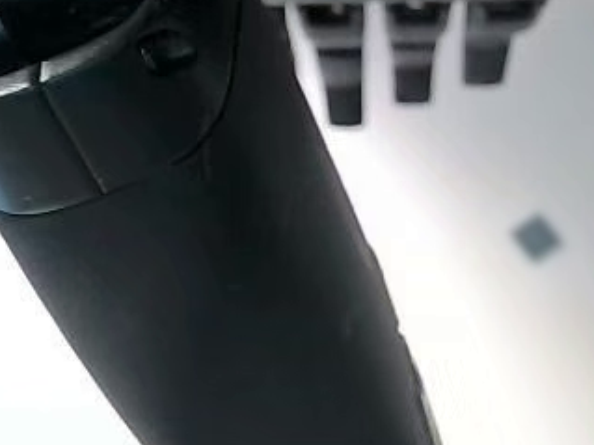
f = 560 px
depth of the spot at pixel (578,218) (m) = 1.20
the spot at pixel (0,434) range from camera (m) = 1.25
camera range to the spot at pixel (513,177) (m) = 1.25
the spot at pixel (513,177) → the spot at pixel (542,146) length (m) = 0.10
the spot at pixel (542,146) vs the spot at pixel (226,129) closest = spot at pixel (226,129)
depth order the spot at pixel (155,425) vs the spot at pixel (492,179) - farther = spot at pixel (492,179)
